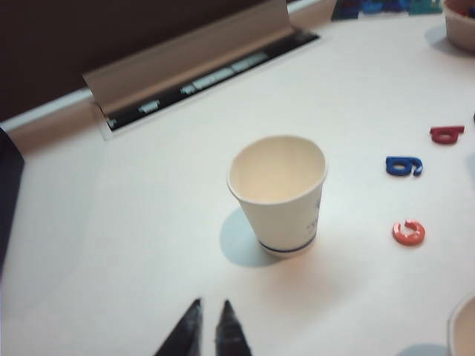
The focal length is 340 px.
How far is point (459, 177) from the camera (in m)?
0.309
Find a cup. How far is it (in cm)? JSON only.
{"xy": [278, 193], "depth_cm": 29.4}
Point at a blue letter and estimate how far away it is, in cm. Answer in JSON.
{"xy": [403, 165], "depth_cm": 33.0}
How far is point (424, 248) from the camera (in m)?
0.267
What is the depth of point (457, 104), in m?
0.381
